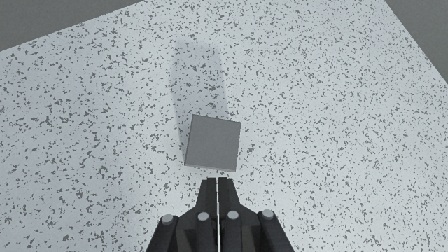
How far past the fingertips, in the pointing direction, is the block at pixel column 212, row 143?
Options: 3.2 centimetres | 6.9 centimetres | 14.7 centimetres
6.9 centimetres

